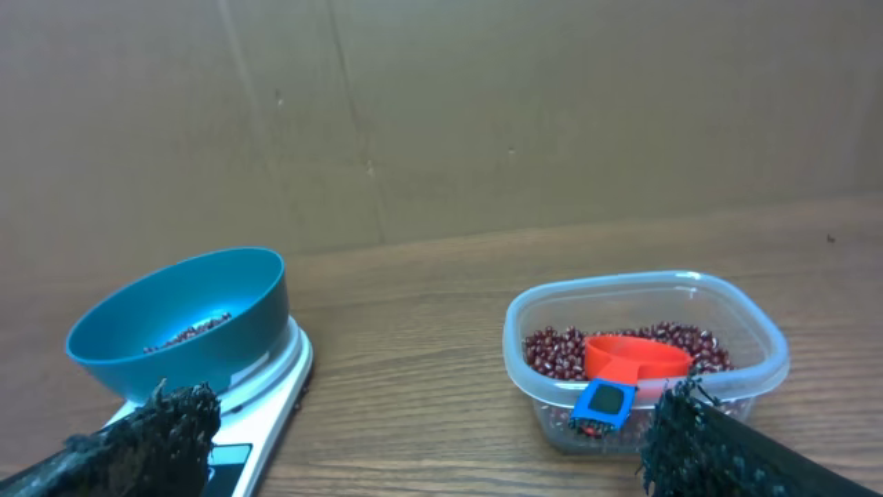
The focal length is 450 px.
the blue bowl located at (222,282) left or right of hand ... Left
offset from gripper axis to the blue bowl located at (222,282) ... Left: 0.219 metres, down: 0.148 metres
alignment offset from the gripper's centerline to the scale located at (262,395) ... Left: 0.142 metres, down: 0.187 metres
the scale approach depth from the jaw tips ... 0.204 metres
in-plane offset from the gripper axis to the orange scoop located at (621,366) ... Right: 0.104 metres, down: 0.096 metres
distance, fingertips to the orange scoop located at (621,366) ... 0.193 metres
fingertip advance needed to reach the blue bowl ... 0.320 metres
